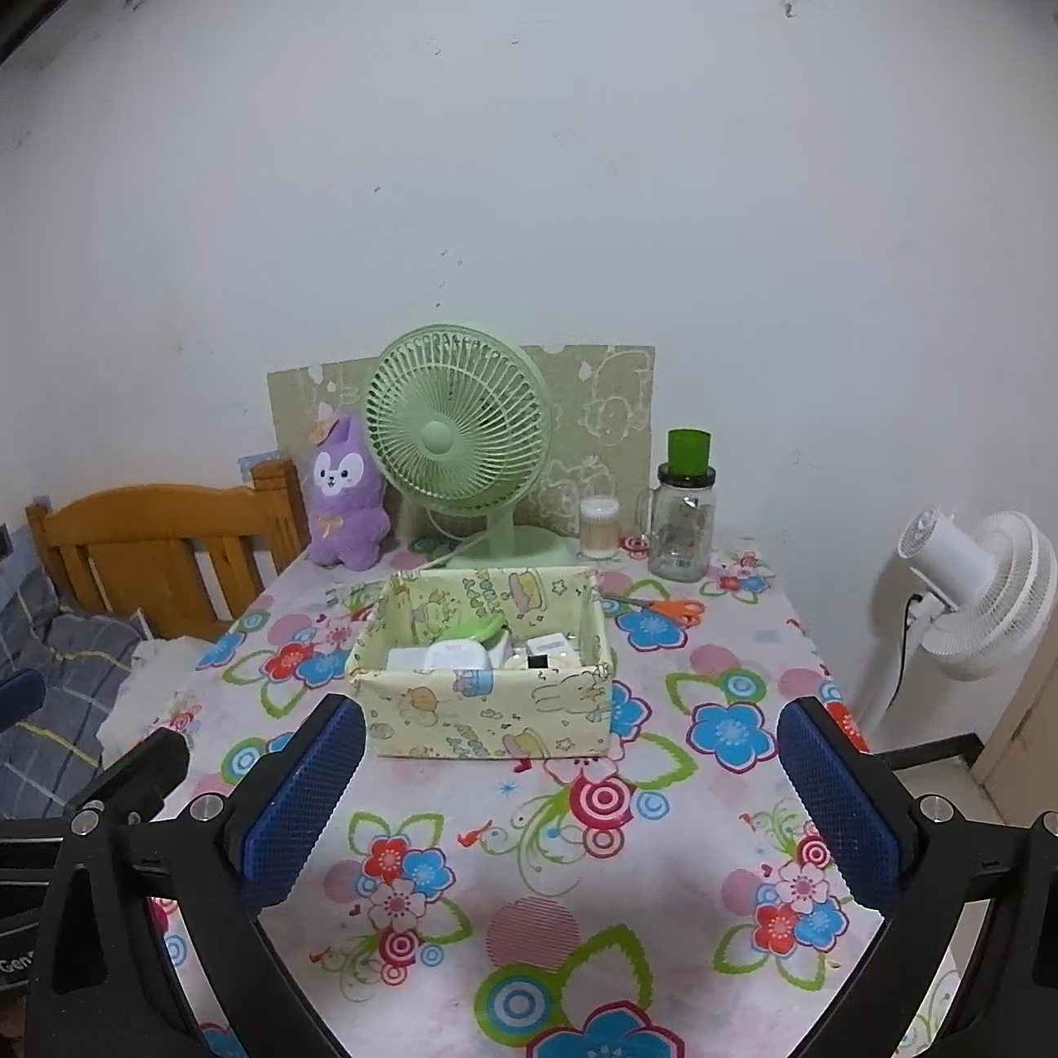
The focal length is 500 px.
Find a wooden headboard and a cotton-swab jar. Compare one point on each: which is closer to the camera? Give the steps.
Wooden headboard: at (159, 538), depth ≈ 75.5 cm
Cotton-swab jar: at (601, 526), depth ≈ 68.2 cm
Compare the depths: 68.2 < 75.5
Answer: cotton-swab jar
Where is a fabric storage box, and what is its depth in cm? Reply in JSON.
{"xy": [485, 717], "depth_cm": 35.5}
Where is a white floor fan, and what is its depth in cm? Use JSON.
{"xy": [973, 595], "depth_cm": 58.4}
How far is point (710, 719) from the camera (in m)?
0.423
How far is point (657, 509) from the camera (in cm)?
62.1
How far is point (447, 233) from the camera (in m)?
0.576
